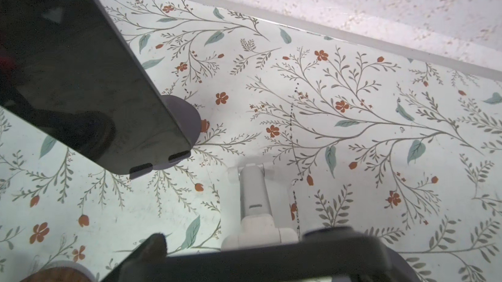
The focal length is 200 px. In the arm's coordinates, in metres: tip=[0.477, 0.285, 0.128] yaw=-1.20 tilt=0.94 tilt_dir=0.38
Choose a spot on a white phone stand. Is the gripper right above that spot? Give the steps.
White phone stand: at (253, 202)
Where the gripper would land: (255, 245)
Gap right in the picture ≈ -0.001 m
Gap up in the picture ≈ 0.024 m
Picture right, in the arm's axes = (cos(yaw), sin(yaw)) = (cos(-1.20), sin(-1.20)) = (0.362, -0.932)
Picture up, in the arm's axes = (-sin(yaw), cos(yaw)) = (0.932, 0.362)
Move = gap right * picture right + gap up * picture up = -0.001 * (0.362, -0.932) + 0.024 * (0.932, 0.362) = (0.022, 0.010) m
Target = tip + move = (0.477, 0.285) + (0.022, 0.010) = (0.499, 0.295) m
Length of the move = sqrt(0.022^2 + 0.010^2) = 0.024 m
Lined up (within 0.02 m)? 0.024 >= 0.02, so no
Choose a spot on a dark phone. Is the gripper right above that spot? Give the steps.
Dark phone: at (83, 74)
Where the gripper would land: (255, 245)
Gap right in the picture ≈ -0.088 m
Gap up in the picture ≈ 0.074 m
Picture right, in the arm's axes = (cos(yaw), sin(yaw)) = (cos(-1.20), sin(-1.20)) = (0.362, -0.932)
Picture up, in the arm's axes = (-sin(yaw), cos(yaw)) = (0.932, 0.362)
Move = gap right * picture right + gap up * picture up = -0.088 * (0.362, -0.932) + 0.074 * (0.932, 0.362) = (0.037, 0.109) m
Target = tip + move = (0.477, 0.285) + (0.037, 0.109) = (0.514, 0.394) m
Length of the move = sqrt(0.037^2 + 0.109^2) = 0.115 m
Lined up (within 0.02 m)? 0.115 >= 0.02, so no
